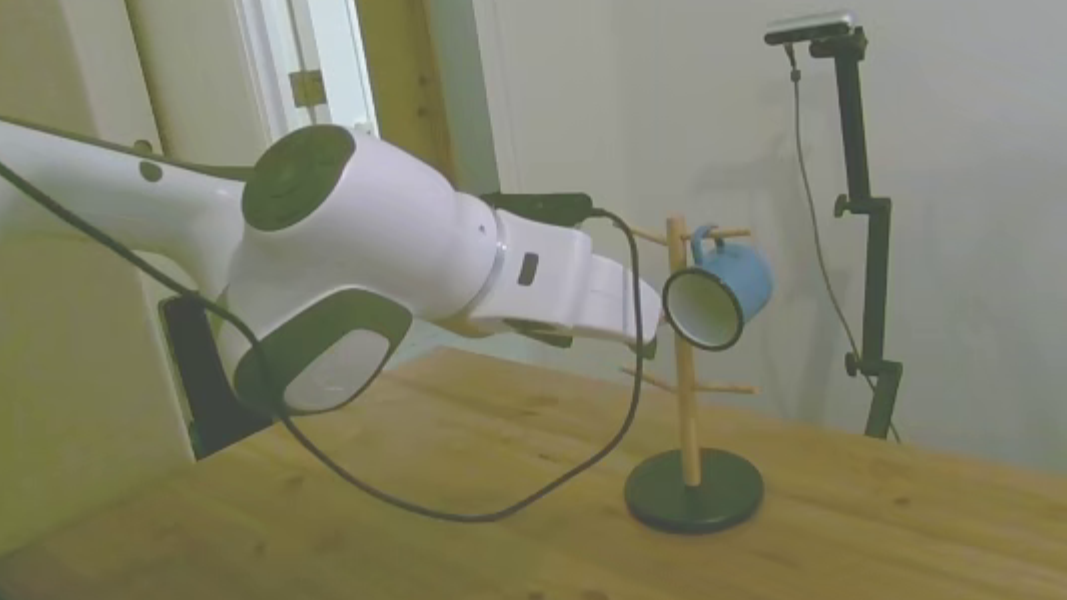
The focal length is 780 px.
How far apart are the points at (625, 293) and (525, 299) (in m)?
0.070
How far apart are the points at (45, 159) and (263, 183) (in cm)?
12.0
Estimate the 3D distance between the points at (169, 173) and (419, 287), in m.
0.183
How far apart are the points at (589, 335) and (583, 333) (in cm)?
0.5
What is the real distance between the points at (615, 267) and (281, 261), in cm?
20.8
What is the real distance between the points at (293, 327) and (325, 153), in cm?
10.6
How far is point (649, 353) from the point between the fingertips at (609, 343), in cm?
5.3
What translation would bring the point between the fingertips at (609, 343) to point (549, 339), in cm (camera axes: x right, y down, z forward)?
-5.3, -0.4, -0.5
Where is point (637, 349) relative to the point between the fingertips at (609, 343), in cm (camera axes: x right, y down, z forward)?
1.7, -0.3, -7.0
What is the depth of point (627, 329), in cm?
51.9
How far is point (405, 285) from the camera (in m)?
0.454
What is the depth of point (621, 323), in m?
0.515
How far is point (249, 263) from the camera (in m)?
0.443
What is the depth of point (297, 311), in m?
0.449
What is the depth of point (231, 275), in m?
0.465
